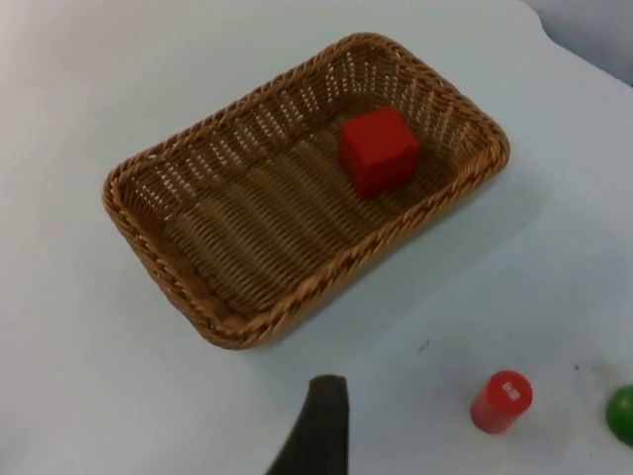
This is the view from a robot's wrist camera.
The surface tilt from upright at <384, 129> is 89°.
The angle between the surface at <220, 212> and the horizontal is 1°.
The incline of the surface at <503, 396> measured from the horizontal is 6°.
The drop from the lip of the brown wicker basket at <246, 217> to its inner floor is 5.5 centimeters.
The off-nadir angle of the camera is 32°.
